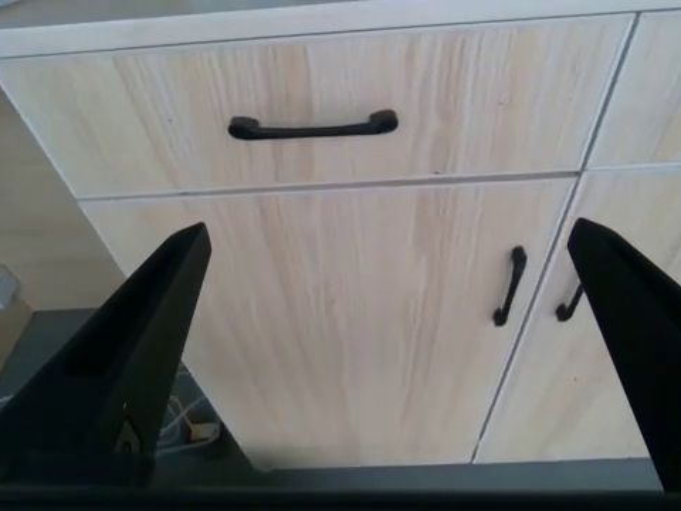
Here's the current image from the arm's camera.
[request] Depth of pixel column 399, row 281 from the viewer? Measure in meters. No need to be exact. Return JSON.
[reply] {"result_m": 0.55}
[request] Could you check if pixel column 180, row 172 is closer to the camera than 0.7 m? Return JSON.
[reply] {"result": true}
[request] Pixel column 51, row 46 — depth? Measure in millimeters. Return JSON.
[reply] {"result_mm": 319}
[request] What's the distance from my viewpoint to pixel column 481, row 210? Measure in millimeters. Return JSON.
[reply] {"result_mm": 460}
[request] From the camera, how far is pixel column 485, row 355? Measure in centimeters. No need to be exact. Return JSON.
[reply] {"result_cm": 70}
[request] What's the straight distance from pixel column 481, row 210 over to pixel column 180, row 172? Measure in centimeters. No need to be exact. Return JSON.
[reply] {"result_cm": 29}
